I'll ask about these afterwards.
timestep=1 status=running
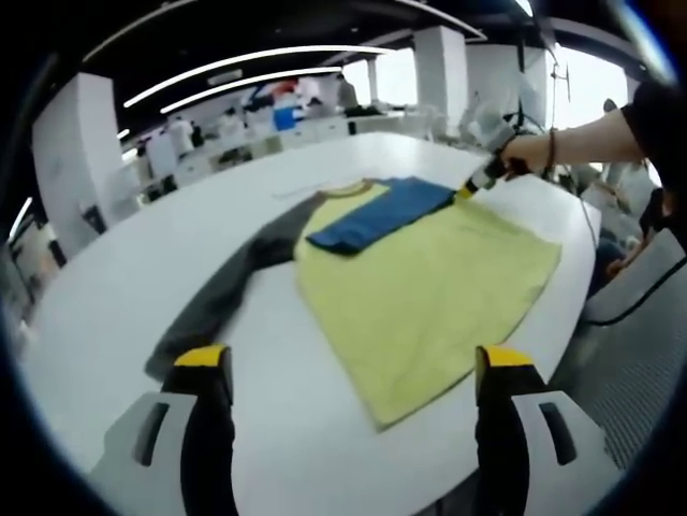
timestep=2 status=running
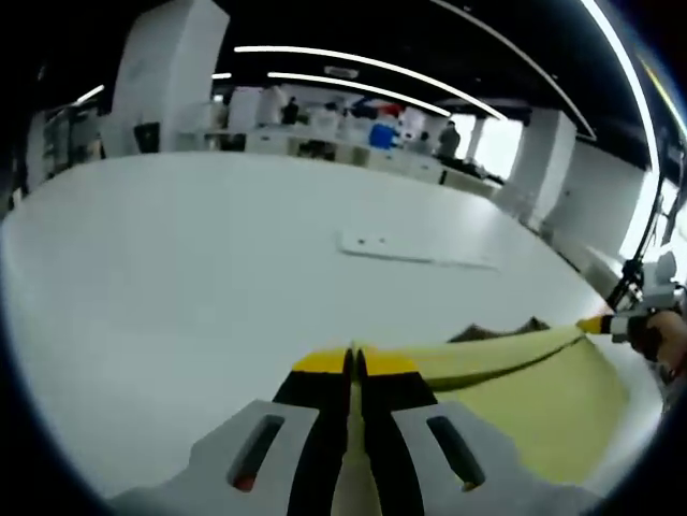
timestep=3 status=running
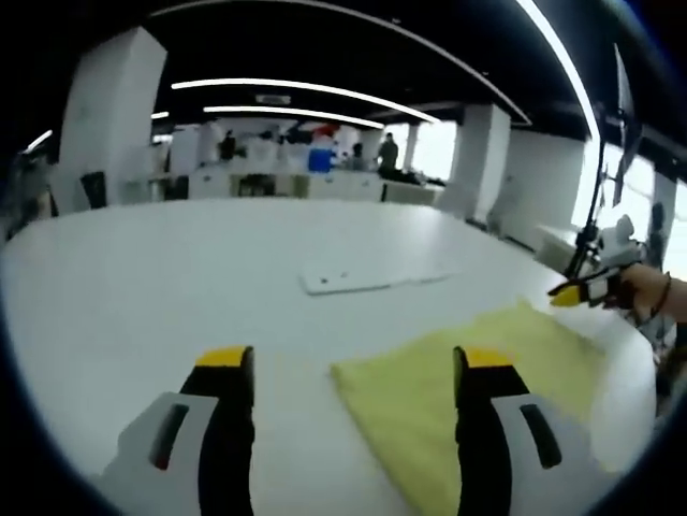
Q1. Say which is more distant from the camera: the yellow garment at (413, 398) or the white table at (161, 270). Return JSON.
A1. {"answer": "white table"}

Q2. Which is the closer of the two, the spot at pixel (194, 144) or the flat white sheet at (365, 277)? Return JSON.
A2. {"answer": "flat white sheet at (365, 277)"}

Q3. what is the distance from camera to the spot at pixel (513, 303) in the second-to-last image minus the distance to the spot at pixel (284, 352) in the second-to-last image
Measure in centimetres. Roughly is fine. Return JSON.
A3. {"answer_cm": 10}

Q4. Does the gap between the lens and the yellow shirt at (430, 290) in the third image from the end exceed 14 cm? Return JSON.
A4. {"answer": true}

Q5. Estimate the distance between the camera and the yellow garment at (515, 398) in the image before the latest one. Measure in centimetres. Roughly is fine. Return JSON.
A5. {"answer_cm": 12}

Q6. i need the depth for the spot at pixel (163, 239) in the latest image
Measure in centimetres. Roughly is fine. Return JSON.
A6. {"answer_cm": 36}

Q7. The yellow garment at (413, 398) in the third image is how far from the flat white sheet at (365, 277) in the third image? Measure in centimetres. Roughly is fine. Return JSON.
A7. {"answer_cm": 21}

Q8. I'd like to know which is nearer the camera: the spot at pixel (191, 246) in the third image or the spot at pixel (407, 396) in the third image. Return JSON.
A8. {"answer": "spot at pixel (407, 396) in the third image"}

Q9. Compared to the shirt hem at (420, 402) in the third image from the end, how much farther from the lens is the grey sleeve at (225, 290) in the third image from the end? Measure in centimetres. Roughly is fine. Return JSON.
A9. {"answer_cm": 12}

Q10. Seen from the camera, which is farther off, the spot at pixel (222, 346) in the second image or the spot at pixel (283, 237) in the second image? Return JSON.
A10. {"answer": "spot at pixel (283, 237) in the second image"}

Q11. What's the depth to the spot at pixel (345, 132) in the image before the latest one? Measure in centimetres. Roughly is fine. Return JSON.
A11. {"answer_cm": 202}

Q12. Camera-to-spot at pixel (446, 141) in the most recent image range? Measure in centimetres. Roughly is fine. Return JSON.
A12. {"answer_cm": 460}

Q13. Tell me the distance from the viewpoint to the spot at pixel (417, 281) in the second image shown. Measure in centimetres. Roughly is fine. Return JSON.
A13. {"answer_cm": 25}

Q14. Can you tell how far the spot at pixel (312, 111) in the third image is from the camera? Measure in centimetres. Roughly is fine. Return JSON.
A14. {"answer_cm": 544}

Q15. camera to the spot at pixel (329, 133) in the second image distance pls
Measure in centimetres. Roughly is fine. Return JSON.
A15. {"answer_cm": 193}

